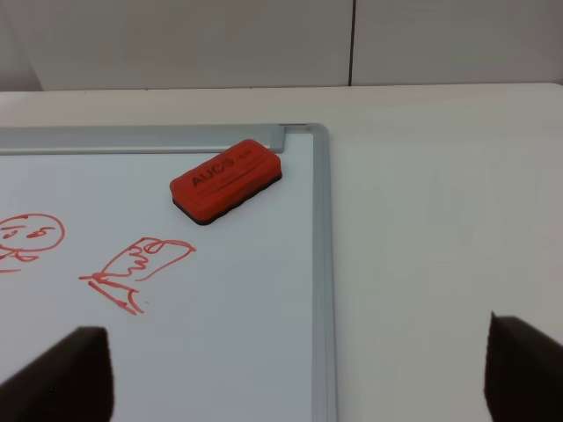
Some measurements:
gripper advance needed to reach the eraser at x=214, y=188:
39 centimeters
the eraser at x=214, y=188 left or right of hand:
left
